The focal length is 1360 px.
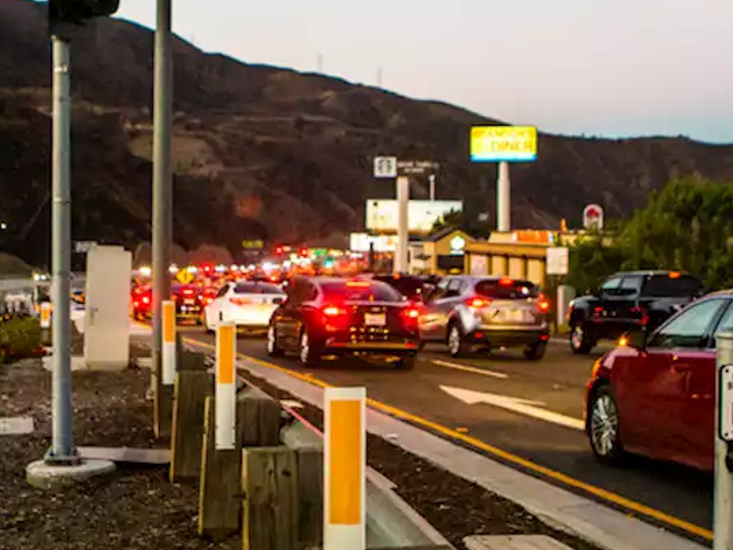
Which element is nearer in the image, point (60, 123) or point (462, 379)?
point (60, 123)

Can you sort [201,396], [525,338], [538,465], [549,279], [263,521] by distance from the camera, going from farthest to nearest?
[549,279], [525,338], [538,465], [201,396], [263,521]

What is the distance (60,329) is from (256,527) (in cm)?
493

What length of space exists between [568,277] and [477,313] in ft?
103

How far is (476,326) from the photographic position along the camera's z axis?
27580mm

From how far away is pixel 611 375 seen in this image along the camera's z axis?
11764 millimetres

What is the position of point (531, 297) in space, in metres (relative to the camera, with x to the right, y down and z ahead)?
(3.26, 0.43, 27.76)

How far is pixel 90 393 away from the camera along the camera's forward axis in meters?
16.7

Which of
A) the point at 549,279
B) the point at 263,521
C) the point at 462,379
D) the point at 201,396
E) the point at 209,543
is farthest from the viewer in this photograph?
the point at 549,279

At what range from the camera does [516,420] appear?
15.3m

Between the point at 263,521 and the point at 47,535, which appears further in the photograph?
the point at 47,535

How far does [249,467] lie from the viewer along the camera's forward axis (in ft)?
20.1

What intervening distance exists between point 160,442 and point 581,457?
3.70 m

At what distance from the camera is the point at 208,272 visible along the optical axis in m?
70.0

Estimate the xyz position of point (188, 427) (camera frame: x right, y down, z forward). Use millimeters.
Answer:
(-1261, 1072, 9647)

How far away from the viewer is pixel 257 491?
6.09 metres

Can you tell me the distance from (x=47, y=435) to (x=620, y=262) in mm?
43138

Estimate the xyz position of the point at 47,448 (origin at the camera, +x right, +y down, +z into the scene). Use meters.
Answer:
(-2.75, 1.49, 11.69)

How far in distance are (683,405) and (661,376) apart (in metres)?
0.43

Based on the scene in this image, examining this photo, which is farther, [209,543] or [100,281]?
[100,281]

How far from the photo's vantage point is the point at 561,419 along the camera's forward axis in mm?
15494

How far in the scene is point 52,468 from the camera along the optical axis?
388 inches

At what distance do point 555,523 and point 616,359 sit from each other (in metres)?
3.36
